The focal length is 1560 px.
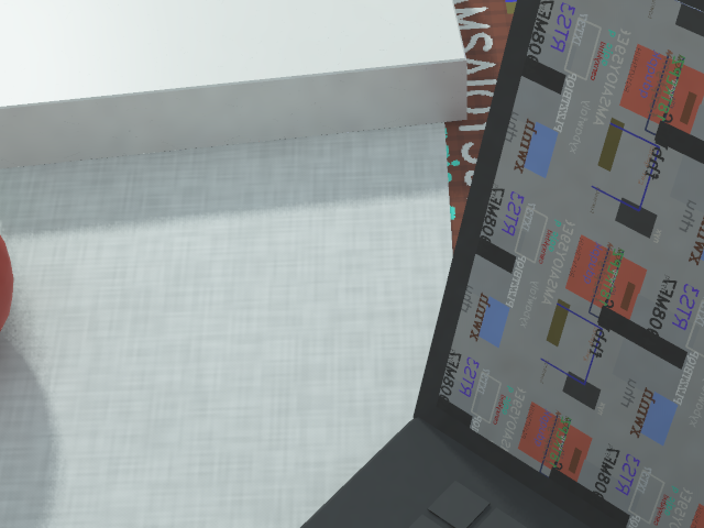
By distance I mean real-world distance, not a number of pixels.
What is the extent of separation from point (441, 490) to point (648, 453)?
82mm

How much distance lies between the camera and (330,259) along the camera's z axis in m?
0.67

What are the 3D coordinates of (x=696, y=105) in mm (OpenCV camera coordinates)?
(106, -49, 478)

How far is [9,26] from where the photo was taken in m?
0.74

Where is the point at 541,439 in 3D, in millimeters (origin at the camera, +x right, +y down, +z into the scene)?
(68, 63, 557)

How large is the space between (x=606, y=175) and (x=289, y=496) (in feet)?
0.58

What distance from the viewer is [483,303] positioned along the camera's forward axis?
55.6cm

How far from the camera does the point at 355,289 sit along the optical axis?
2.156 feet

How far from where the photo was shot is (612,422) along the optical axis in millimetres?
534

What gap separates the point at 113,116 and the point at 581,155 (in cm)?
26.9

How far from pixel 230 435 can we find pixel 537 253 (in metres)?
0.15

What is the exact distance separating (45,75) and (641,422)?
1.085 feet

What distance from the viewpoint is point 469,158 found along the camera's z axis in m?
0.71

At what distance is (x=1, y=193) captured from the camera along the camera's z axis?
711 millimetres

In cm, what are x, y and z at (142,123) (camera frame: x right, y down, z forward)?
(-9.5, -6.4, 71.0)

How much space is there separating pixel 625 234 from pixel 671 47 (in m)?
0.07

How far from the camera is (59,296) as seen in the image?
2.180 ft

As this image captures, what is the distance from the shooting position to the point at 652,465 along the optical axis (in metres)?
0.53
